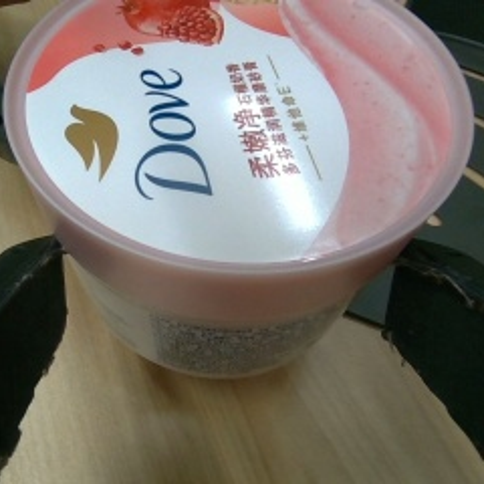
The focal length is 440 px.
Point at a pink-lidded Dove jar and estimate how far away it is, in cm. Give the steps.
Location: (240, 132)
Opposite edges: (33, 188), (452, 188)
Span in the image = 452 - 33 = 419 px
Physical span ~ 6.7 cm
Distance = focal length * physical span / span in the image = 440 * 6.7 / 419 = 7.0 cm
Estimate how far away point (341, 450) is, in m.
0.143
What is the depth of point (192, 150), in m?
0.075
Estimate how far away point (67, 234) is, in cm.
7.6
